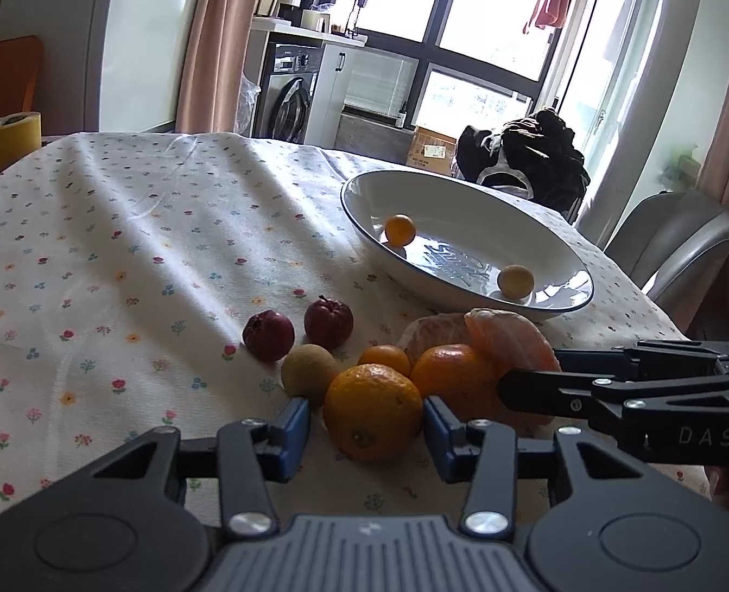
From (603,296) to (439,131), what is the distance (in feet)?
8.549

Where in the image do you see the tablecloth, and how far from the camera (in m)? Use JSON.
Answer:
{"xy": [102, 273], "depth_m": 0.203}

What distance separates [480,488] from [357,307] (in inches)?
6.86

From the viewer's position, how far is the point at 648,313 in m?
0.357

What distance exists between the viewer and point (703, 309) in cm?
101.4

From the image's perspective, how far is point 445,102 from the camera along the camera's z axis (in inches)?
100.94

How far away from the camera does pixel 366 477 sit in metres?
0.149

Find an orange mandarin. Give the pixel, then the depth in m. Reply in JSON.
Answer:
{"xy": [373, 412], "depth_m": 0.140}

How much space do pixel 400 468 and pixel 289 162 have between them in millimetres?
366

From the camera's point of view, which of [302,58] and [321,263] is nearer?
[321,263]

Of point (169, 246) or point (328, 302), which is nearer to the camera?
point (328, 302)

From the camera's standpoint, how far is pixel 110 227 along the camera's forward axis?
0.229 m

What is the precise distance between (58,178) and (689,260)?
1.142 metres

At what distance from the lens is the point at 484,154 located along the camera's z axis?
1.170 meters

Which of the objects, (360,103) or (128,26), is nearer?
(128,26)

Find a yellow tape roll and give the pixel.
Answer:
[11,139]

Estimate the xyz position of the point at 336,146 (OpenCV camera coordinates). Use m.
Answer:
(-0.204, -1.078, 2.764)

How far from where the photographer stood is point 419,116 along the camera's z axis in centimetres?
264.6

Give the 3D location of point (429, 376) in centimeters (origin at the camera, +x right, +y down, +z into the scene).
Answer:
(2.7, 3.4, 16.6)

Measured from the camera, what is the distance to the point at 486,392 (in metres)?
0.162
